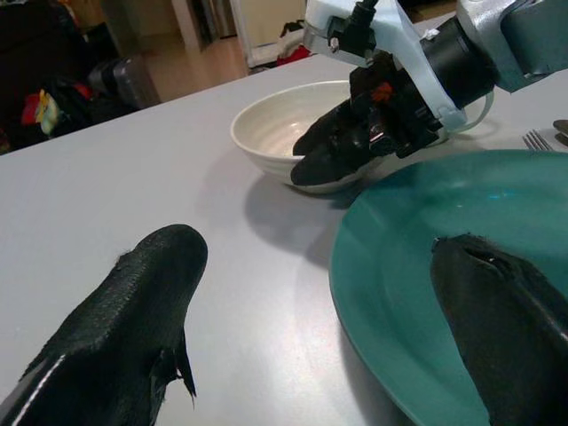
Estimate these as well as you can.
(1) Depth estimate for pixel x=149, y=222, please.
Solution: 32.6 centimeters
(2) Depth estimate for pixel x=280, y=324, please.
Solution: 21.8 centimeters
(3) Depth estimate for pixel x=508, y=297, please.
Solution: 6.9 centimeters
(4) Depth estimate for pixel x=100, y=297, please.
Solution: 6.7 centimeters
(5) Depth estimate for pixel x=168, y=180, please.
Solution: 37.8 centimeters
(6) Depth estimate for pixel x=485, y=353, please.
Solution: 7.5 centimeters
